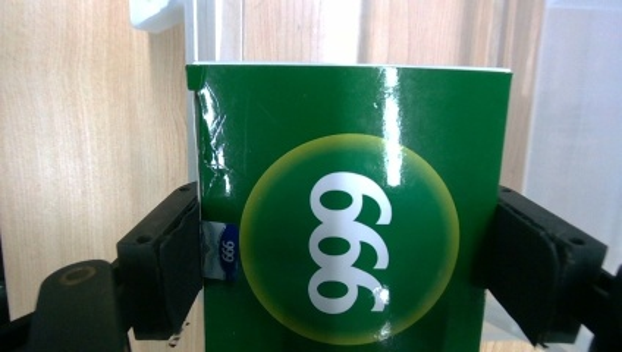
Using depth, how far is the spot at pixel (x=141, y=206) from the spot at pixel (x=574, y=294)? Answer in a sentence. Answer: The actual distance between the spot at pixel (x=141, y=206) and the spot at pixel (x=574, y=294) is close to 8.5 inches.
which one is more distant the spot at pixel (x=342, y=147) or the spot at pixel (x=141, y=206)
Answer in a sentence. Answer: In terms of distance to the camera, between the spot at pixel (x=342, y=147) and the spot at pixel (x=141, y=206) the larger belongs to the spot at pixel (x=141, y=206).
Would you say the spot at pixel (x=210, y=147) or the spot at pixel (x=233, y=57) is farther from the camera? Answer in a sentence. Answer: Between the spot at pixel (x=210, y=147) and the spot at pixel (x=233, y=57), the greater distance from the camera belongs to the spot at pixel (x=233, y=57).
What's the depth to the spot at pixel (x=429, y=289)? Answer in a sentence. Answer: The spot at pixel (x=429, y=289) has a depth from the camera of 3.2 inches.
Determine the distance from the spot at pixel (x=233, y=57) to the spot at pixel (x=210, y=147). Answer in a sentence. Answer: The 3D distance between the spot at pixel (x=233, y=57) and the spot at pixel (x=210, y=147) comes to 5.6 inches.
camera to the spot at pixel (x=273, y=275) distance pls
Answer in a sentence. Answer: The camera sees the spot at pixel (x=273, y=275) at a depth of 3.2 inches.
